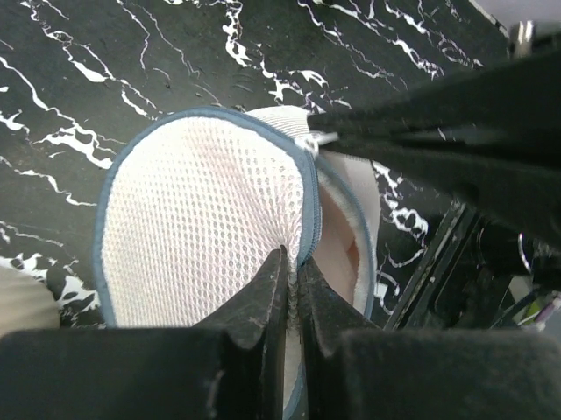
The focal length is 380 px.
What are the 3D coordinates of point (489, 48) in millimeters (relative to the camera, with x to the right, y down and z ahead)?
(246, -191, 433)

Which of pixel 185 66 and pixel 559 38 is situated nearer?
pixel 559 38

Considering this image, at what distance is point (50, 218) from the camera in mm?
292

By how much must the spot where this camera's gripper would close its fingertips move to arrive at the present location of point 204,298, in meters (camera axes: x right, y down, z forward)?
(-0.037, 0.017, 0.012)

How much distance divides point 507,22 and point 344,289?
0.46 meters

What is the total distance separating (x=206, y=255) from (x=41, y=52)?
0.26m

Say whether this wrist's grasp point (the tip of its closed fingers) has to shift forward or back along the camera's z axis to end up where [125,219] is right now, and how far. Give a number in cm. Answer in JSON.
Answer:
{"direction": "forward", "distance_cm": 5.2}

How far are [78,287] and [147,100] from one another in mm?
159

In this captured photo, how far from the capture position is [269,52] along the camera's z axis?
357 millimetres

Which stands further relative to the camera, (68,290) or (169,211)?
(68,290)

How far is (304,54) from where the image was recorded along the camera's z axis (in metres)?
0.37

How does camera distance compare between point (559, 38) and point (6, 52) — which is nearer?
point (559, 38)

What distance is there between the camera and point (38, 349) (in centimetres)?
3.3

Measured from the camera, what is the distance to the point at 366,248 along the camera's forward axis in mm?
175

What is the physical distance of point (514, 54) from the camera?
15.2cm

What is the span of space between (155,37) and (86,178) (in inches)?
5.34

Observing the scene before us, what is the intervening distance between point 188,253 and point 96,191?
0.17 metres

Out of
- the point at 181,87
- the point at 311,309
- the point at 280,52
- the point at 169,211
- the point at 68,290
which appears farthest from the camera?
the point at 280,52

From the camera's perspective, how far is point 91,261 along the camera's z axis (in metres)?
0.29

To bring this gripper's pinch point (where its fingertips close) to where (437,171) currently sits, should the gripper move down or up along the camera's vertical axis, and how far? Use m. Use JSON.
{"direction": "up", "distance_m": 0.033}

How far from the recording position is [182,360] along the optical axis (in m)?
0.03

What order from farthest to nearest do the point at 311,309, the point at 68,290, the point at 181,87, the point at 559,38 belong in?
the point at 181,87 → the point at 68,290 → the point at 559,38 → the point at 311,309

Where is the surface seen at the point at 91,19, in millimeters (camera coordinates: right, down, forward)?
(-156, -157, 319)

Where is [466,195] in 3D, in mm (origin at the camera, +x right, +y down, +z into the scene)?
(61, -5, 122)

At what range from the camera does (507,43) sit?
0.44 metres

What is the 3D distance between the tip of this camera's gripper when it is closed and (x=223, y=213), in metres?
0.04

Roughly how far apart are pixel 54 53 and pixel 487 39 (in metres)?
0.45
